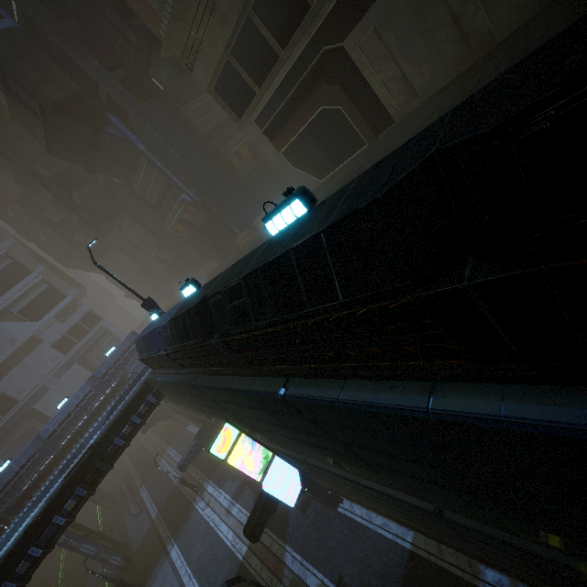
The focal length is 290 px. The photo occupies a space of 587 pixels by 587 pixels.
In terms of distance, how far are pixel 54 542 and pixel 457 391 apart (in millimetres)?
21437

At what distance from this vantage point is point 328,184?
56.3ft

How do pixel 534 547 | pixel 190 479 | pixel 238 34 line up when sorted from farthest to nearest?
pixel 190 479 > pixel 238 34 > pixel 534 547

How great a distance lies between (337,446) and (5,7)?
35478mm

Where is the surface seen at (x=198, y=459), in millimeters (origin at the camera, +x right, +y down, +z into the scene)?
(-10340, 18132, 31969)

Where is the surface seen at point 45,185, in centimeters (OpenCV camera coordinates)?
(-2723, -1183, 3222)

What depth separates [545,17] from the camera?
9.38 metres

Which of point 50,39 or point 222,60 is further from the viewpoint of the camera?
point 50,39

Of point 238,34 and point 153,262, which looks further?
point 153,262

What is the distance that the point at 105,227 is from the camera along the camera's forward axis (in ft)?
114

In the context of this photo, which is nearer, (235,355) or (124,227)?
(235,355)

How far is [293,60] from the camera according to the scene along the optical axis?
15.1 meters

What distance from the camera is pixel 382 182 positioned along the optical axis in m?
3.10

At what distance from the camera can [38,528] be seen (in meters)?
14.3

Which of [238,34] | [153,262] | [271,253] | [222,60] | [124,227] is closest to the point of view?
[271,253]

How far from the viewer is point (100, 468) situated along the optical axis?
16109 millimetres

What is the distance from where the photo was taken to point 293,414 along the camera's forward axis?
684 centimetres

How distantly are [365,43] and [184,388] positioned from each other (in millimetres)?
17091

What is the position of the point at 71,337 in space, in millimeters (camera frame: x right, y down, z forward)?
(-36967, 7241, 48781)

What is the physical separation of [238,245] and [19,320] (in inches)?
1653

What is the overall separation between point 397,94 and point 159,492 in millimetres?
42710

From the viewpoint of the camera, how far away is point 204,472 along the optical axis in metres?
29.4

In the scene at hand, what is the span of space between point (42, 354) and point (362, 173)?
59484 millimetres
